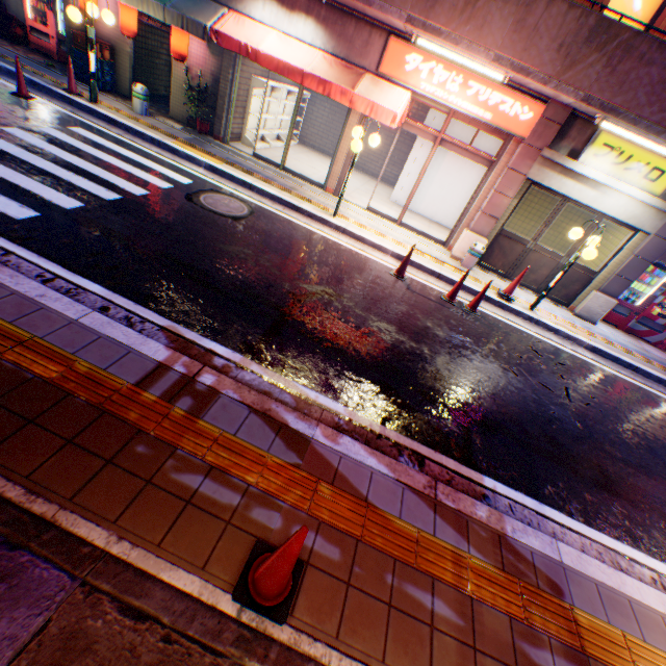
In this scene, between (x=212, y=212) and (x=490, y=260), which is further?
(x=490, y=260)

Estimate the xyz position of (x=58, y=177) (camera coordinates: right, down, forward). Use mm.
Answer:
(-4944, -2805, 6004)

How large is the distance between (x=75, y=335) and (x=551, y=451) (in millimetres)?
6272

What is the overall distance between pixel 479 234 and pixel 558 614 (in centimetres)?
874

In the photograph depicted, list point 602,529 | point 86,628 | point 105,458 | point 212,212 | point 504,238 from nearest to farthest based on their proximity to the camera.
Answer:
1. point 86,628
2. point 105,458
3. point 602,529
4. point 212,212
5. point 504,238

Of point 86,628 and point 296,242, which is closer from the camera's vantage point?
point 86,628

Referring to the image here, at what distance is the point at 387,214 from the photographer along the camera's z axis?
35.0ft

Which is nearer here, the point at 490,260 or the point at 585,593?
the point at 585,593

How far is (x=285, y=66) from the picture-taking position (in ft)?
27.0

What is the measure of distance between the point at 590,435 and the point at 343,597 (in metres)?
5.35

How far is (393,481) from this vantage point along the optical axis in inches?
131

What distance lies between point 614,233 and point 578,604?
34.7 feet

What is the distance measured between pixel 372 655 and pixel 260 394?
227 cm

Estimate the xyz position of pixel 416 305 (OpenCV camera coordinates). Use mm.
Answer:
(1799, -592, 7152)

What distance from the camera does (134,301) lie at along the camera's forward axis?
14.1 ft

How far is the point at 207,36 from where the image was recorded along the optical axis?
835cm

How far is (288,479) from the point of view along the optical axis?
9.75 ft

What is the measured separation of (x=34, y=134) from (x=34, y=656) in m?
9.20

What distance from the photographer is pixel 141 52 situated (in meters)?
11.5

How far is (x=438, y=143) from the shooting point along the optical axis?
9.27 m

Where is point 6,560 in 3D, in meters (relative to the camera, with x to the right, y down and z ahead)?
(-1.88, 1.31, 1.92)

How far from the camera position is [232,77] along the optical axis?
9781mm

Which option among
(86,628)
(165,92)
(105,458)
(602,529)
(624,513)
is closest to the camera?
(86,628)
